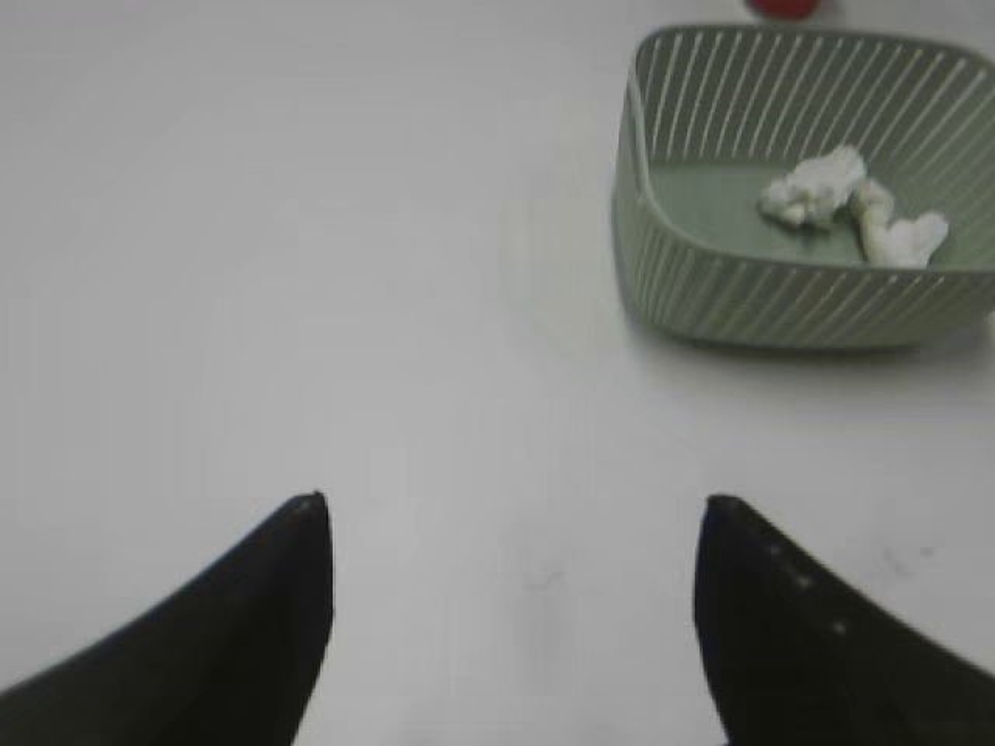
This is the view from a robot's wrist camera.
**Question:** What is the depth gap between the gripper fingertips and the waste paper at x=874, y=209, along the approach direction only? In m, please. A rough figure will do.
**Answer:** Estimated 0.34 meters.

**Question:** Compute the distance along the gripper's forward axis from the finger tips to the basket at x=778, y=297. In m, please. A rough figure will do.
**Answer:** About 0.23 meters, forward only.

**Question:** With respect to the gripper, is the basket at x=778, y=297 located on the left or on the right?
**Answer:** Should be right.

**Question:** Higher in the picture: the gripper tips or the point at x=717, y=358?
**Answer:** In the picture, the point at x=717, y=358 appears higher than the gripper tips.

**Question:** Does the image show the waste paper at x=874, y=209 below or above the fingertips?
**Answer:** The waste paper at x=874, y=209 appears above the fingertips in the image.

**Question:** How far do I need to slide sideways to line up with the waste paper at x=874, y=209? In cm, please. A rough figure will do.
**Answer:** Roughly 21 centimeters right for the waste paper at x=874, y=209.

